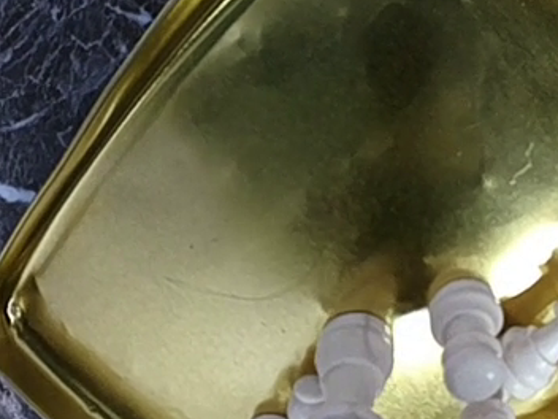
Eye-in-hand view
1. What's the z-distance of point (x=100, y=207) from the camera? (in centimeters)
Approximately 13.1 cm.
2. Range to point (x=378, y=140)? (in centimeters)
Approximately 10.9 cm.
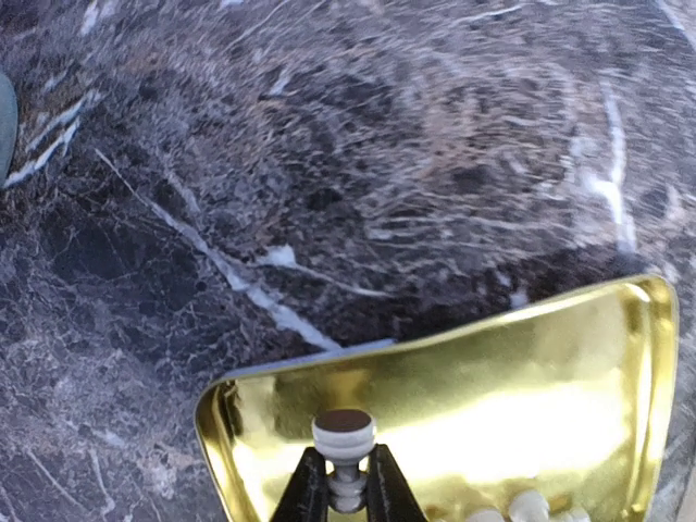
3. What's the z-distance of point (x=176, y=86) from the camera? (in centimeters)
Approximately 10.8 cm.
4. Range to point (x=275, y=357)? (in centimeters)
Approximately 11.4 cm.
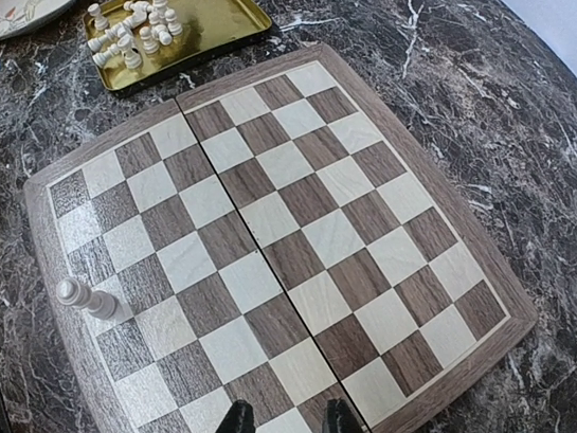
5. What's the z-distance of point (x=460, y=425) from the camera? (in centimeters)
Approximately 20.0 cm.
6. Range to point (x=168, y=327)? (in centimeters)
Approximately 19.9 cm.
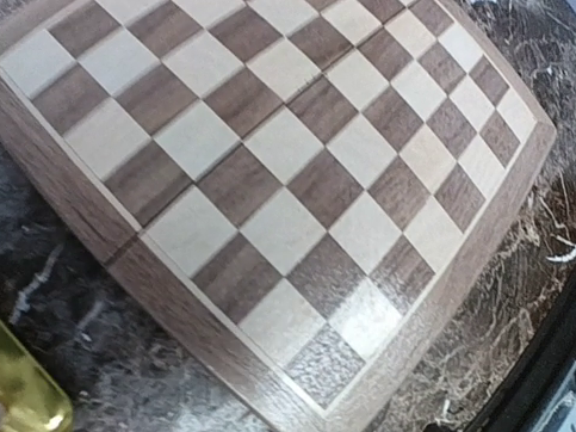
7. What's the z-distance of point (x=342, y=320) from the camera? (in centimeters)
Approximately 18.9 cm.
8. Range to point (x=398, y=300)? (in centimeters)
Approximately 20.0 cm.
